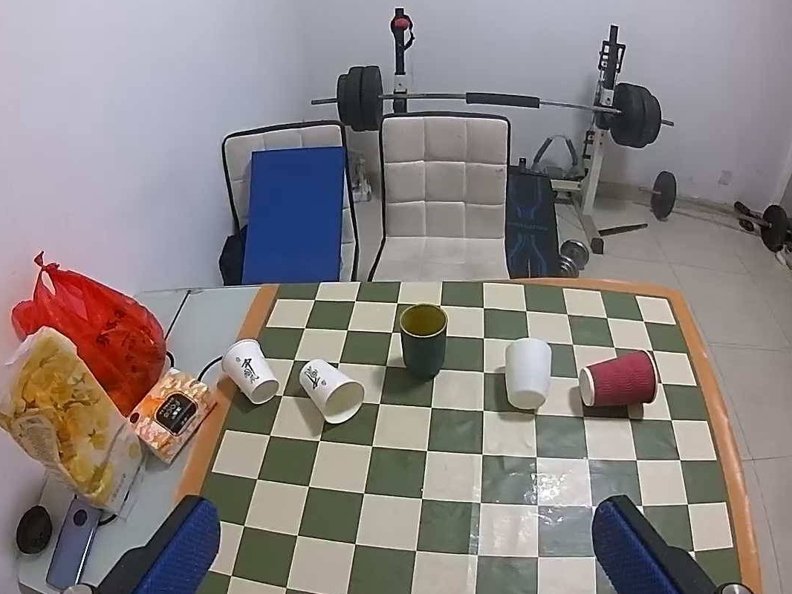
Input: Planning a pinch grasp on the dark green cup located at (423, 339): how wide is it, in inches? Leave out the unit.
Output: 2.7
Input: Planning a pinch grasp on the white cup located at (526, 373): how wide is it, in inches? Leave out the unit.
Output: 2.8
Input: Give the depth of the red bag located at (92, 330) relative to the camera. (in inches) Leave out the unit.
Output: 24.4
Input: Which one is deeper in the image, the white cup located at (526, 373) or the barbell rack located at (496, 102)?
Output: barbell rack
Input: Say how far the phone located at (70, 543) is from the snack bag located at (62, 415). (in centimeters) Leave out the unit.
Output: 25.5
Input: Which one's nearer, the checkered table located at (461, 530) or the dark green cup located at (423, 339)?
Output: checkered table
